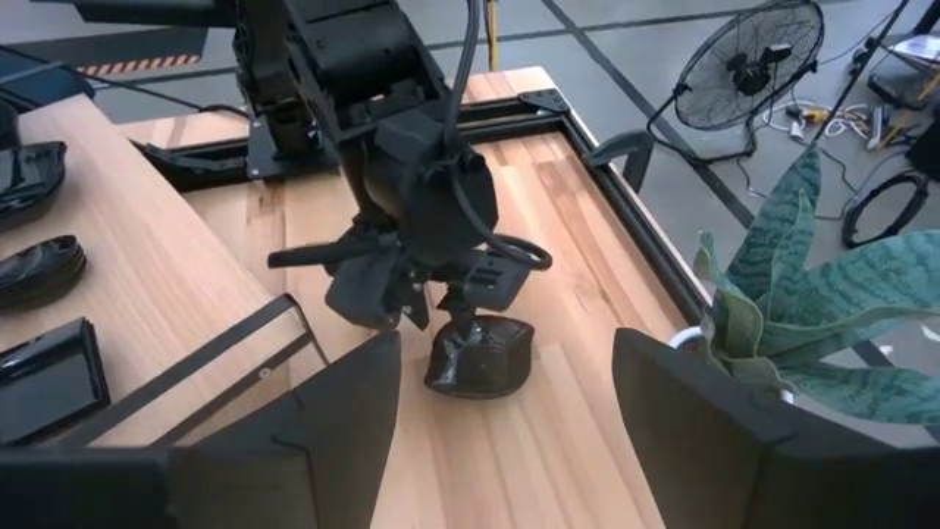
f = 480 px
| TCP advance needed to reach the wavy black dish @ [40, 272] | 180 mm. |
| lateral correction for the wavy black dish @ [40, 272] | Left. |
| the potted plant horizontal side vs hand | Right. |
| approach-axis distance from the gripper tips to the potted plant | 176 mm. |
